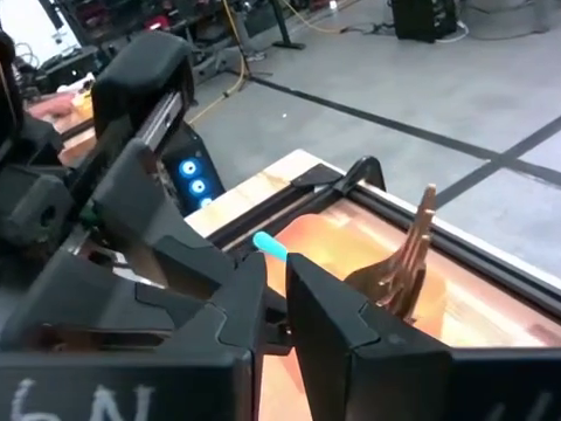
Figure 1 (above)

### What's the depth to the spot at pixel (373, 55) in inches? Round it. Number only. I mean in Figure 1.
133

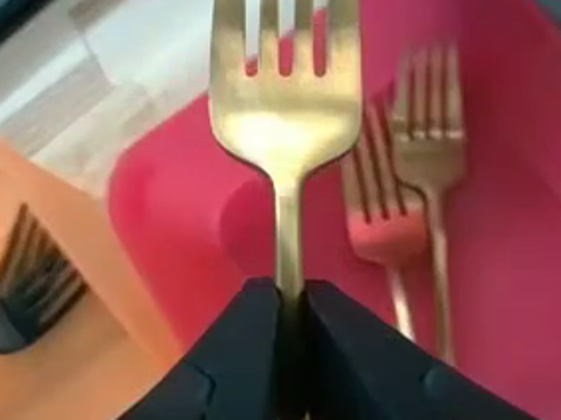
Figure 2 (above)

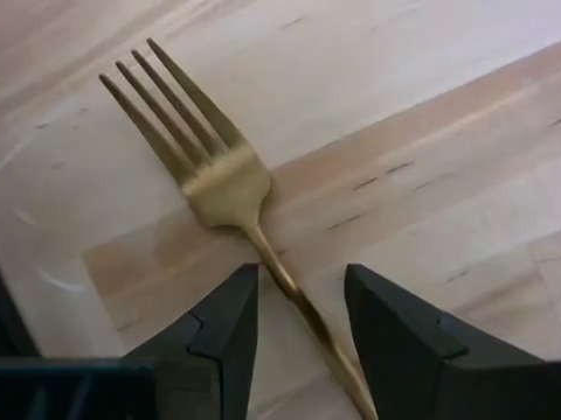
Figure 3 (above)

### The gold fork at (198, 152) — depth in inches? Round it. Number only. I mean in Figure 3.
4

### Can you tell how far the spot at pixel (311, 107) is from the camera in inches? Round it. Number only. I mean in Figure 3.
4

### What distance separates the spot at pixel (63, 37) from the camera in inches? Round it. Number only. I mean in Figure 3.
4

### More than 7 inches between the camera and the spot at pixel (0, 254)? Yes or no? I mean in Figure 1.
No

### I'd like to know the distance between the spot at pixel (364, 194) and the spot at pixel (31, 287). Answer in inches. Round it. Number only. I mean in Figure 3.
4

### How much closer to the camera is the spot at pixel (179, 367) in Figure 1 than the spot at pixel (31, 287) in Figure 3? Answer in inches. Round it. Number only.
3

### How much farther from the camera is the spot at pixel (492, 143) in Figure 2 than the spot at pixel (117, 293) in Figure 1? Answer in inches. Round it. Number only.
4

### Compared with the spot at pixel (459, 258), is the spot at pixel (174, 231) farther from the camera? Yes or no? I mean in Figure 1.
No

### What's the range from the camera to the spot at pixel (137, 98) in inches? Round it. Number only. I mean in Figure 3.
4

